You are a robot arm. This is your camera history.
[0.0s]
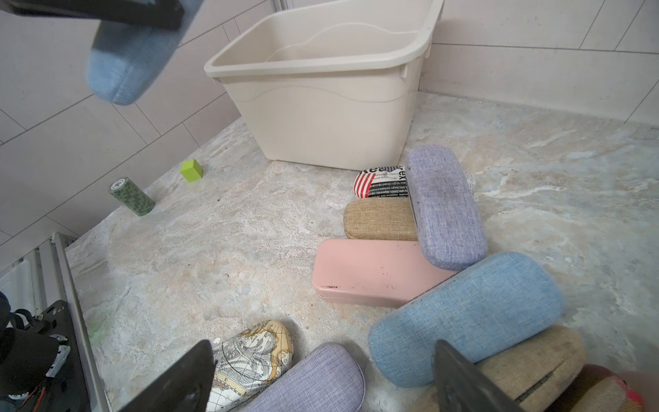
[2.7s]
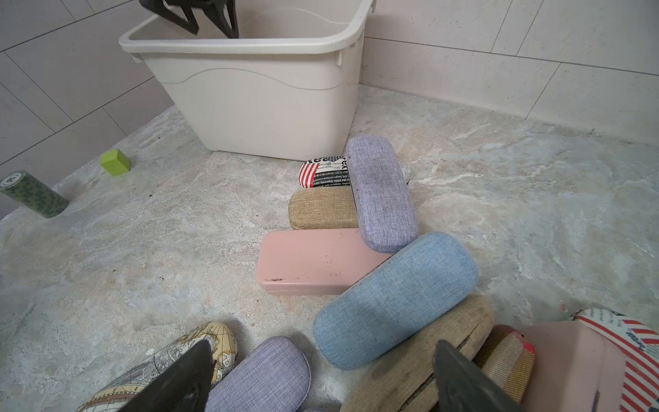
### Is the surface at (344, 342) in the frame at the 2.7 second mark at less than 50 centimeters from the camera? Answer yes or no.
Yes

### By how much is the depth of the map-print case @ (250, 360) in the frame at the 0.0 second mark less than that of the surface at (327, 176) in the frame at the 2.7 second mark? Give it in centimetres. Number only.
8.4

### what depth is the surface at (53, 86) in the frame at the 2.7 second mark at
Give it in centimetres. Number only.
46.0

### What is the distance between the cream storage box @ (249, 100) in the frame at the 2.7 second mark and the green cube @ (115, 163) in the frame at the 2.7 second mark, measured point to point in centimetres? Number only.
31.5

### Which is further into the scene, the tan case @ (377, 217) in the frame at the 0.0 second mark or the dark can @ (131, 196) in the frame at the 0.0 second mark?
dark can

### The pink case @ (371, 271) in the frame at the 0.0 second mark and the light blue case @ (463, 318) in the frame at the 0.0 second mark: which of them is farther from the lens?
pink case

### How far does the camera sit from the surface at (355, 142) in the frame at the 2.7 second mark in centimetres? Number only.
30.3

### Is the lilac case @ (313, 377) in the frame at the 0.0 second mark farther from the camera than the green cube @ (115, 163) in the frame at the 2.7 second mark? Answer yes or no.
No

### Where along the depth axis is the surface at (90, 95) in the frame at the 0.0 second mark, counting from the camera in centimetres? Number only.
47.7

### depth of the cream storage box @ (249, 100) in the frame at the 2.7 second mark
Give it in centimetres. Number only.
31.5

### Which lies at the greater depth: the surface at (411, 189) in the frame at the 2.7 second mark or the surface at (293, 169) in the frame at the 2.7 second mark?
surface at (293, 169) in the frame at the 2.7 second mark

